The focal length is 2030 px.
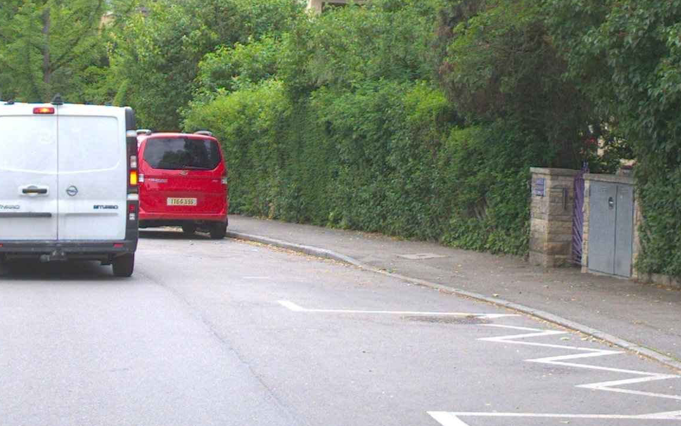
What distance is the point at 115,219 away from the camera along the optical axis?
71.0 feet

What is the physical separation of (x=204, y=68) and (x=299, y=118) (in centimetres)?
1190

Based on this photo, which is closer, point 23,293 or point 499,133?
point 23,293

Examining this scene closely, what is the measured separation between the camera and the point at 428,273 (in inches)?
982

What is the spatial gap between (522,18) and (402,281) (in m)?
3.34

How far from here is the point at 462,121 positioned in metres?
28.4

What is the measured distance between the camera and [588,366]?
49.4 ft

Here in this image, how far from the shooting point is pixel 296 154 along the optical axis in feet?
123

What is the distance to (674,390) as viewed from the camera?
45.0 feet

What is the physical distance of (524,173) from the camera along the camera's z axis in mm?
26277

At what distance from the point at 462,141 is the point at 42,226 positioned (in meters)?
8.49

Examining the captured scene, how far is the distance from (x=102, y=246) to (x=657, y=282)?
6.13 m

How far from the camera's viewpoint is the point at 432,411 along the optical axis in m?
12.2

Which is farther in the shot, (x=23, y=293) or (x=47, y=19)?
(x=47, y=19)

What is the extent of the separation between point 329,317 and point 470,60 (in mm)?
8906

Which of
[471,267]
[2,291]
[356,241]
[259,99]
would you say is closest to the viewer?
[2,291]

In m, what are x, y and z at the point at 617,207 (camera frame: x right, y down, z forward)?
(3.18, -0.06, 23.50)

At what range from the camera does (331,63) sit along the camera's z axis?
34104mm

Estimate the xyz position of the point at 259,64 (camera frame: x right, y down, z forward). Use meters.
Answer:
(-1.72, -3.14, 43.18)

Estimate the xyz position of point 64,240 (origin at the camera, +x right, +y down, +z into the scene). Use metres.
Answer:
(-2.96, 0.29, 21.65)

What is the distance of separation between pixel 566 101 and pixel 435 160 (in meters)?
2.83

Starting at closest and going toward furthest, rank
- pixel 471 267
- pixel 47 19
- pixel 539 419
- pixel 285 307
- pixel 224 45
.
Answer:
1. pixel 539 419
2. pixel 285 307
3. pixel 471 267
4. pixel 224 45
5. pixel 47 19

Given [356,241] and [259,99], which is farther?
[259,99]
